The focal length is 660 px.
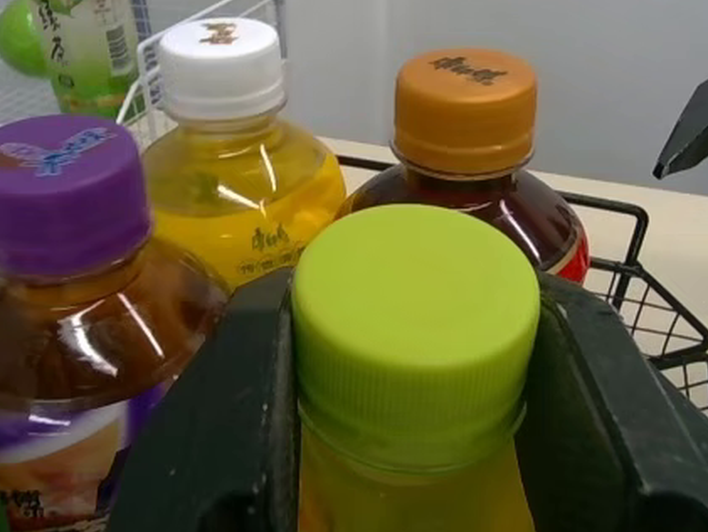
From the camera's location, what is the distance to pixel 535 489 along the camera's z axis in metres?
0.080

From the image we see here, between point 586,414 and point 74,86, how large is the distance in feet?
1.407

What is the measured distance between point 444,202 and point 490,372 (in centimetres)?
7.8

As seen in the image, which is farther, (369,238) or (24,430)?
(24,430)

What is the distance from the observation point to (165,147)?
17.4 cm

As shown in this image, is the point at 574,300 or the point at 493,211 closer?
the point at 574,300

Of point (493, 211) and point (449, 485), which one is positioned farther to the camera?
point (493, 211)

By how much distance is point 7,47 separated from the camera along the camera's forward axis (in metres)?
0.489

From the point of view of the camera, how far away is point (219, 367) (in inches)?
2.72

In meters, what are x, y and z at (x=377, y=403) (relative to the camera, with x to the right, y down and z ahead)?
(0.003, 0.015, 0.076)

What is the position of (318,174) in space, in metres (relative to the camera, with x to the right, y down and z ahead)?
(-0.010, -0.025, 0.183)

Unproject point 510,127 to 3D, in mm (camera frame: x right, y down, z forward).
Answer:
(32, -28, 134)

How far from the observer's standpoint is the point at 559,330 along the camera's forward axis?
0.251 feet

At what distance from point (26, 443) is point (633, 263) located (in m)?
0.199

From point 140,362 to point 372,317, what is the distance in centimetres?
7.2

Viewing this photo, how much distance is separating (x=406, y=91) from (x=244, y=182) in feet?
0.170

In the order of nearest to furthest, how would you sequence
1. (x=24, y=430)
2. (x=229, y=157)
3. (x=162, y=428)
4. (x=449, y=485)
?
(x=162, y=428) < (x=449, y=485) < (x=24, y=430) < (x=229, y=157)

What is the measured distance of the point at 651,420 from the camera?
0.206ft

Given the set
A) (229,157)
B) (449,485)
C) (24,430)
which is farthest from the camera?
(229,157)

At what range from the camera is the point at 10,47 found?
487 mm

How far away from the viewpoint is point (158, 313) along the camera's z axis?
0.138m

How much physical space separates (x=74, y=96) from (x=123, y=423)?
13.89 inches

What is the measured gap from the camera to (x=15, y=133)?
0.411 ft
